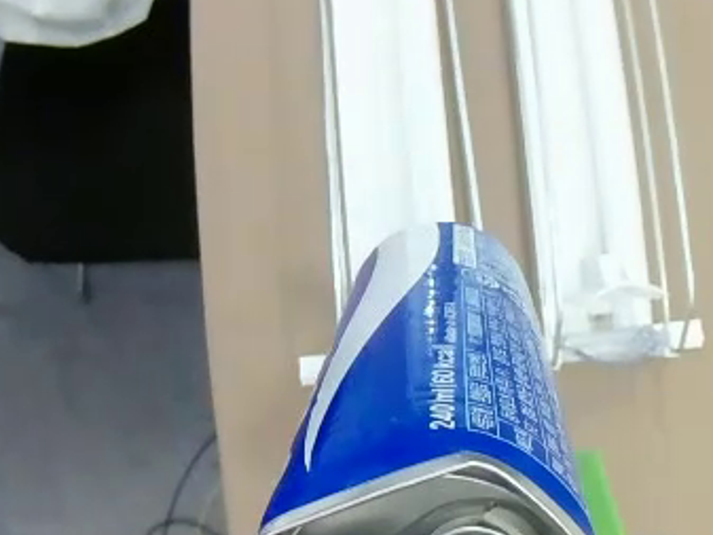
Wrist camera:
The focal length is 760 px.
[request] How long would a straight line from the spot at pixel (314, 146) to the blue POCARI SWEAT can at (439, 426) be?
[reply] The distance is about 37.7cm.
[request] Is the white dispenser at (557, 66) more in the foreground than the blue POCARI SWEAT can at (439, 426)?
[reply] No.
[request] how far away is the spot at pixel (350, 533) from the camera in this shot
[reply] About 10.2cm from the camera.
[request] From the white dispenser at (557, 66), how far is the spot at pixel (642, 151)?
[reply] Roughly 7.5cm.
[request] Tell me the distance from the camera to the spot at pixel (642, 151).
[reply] It's 45.2cm away.
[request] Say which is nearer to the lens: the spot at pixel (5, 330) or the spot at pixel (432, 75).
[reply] The closer one is the spot at pixel (432, 75).
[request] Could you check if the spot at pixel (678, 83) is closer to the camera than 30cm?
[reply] No.
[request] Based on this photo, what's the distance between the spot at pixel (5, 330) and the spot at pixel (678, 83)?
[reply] Close to 136.3cm.
